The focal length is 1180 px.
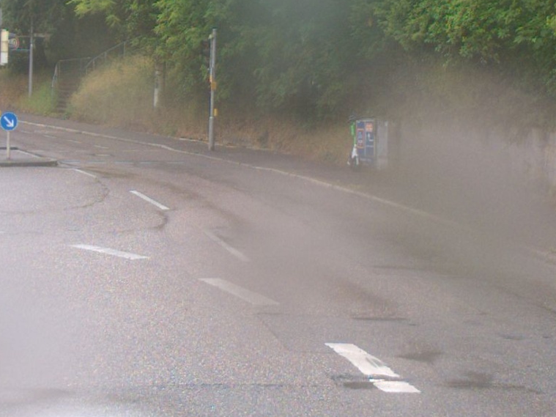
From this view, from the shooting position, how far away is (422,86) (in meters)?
25.2

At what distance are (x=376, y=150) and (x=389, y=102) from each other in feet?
3.60

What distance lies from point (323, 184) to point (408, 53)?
10.2ft

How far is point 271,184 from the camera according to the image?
77.7 feet

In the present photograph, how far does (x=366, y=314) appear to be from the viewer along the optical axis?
9934 mm

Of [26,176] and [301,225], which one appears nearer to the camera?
[301,225]

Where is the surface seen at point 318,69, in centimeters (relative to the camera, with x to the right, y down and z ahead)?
(110, -364, 3243)

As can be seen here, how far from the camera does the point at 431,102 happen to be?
81.8 feet

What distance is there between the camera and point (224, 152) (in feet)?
108

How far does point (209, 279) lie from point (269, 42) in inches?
889

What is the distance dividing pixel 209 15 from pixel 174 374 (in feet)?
89.3

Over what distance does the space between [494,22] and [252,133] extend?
51.0 ft

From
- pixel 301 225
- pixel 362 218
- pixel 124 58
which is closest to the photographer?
pixel 301 225

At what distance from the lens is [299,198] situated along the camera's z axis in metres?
20.9

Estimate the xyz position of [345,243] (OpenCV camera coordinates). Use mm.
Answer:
(824, 413, 14742)

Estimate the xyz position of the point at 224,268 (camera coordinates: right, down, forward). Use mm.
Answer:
(-549, 582, 12142)

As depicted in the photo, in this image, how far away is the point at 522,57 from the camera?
794 inches

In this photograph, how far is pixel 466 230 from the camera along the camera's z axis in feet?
54.0

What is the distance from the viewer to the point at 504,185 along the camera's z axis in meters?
21.8

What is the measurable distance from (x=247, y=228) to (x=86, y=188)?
6.46 metres

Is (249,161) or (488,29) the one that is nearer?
(488,29)

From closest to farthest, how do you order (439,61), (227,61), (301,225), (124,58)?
1. (301,225)
2. (439,61)
3. (227,61)
4. (124,58)

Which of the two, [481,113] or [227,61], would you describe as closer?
[481,113]
